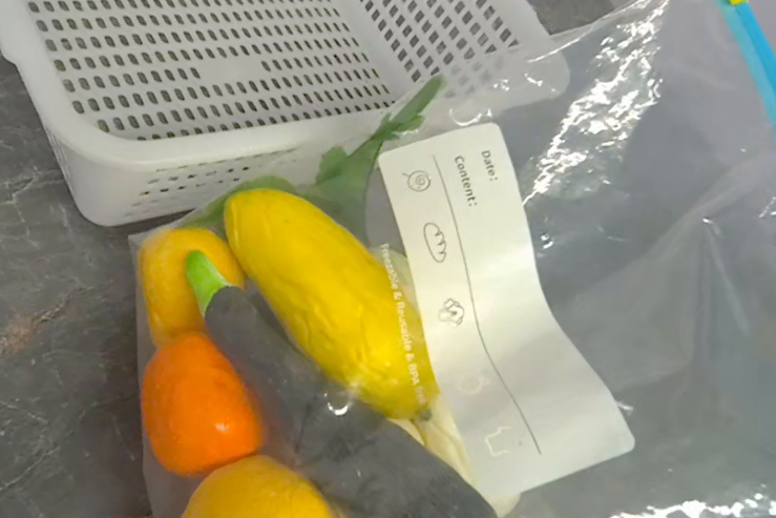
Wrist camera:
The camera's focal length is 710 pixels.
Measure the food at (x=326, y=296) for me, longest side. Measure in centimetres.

10.1 cm.

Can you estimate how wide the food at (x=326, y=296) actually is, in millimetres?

43 mm.

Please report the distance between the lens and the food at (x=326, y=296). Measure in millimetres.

258 mm.

